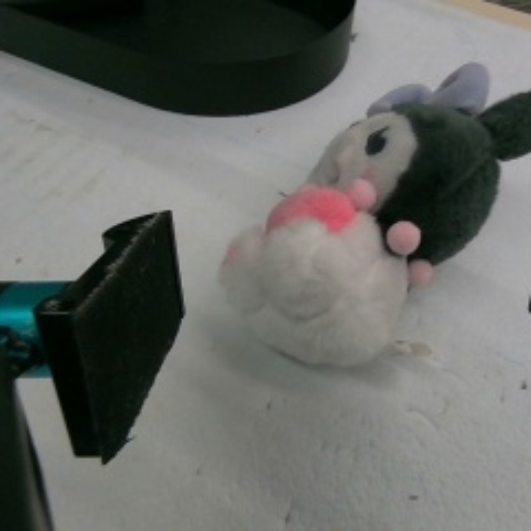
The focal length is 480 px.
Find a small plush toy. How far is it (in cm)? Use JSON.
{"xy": [310, 273], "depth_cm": 12.8}
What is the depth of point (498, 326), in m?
0.179
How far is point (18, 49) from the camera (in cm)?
25.5
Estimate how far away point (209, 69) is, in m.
0.222
